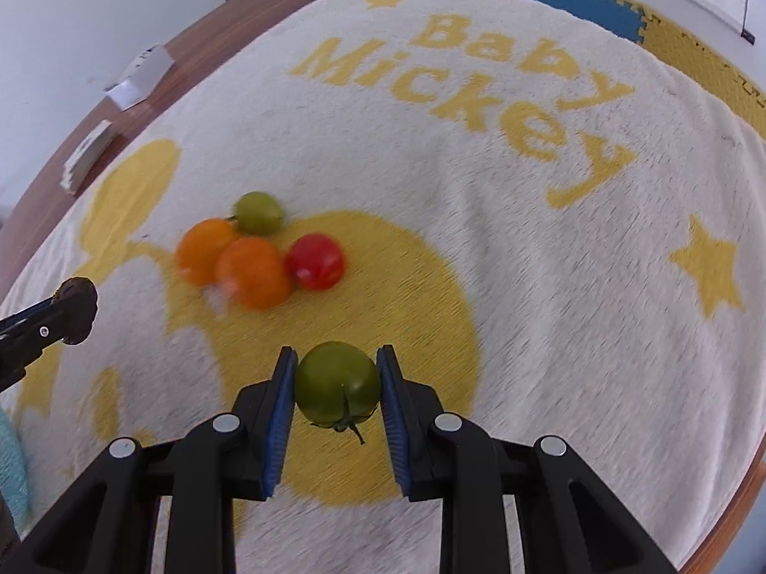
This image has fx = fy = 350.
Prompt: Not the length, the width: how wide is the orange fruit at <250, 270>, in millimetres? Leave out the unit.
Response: 38

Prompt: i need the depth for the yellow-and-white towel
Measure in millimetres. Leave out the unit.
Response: 148

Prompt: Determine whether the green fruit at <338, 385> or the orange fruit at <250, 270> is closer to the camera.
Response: green fruit

